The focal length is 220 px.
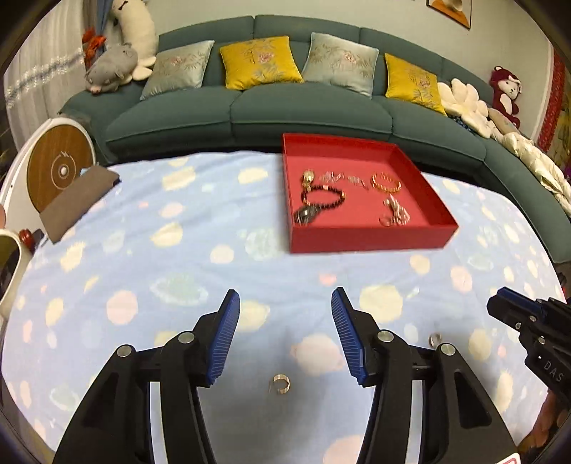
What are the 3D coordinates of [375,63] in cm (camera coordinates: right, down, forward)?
(55.7, -110.7, 97.6)

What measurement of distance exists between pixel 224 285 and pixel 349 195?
24.0 cm

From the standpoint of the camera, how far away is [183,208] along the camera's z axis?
0.308m

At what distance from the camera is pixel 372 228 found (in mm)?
235

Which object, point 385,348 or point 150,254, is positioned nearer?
point 385,348

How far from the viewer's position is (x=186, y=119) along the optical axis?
775mm

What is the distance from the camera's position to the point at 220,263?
25.0cm

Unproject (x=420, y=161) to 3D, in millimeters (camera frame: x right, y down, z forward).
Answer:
(687, -404, 937)

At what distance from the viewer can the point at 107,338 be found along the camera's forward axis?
16.8cm

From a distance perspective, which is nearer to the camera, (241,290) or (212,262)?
(241,290)

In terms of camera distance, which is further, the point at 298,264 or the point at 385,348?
the point at 298,264

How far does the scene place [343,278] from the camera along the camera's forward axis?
24.4 cm

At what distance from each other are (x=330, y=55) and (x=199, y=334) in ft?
4.563

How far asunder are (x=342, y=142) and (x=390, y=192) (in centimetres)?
13.7

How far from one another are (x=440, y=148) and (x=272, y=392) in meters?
1.170

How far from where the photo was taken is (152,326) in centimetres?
18.9

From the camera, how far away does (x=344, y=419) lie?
0.144m

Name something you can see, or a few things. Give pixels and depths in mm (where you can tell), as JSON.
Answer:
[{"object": "blue spotted cloth", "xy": [178, 257], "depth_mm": 250}, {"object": "red tray", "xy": [368, 238], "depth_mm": 249}, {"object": "small open ring", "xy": [279, 383]}]
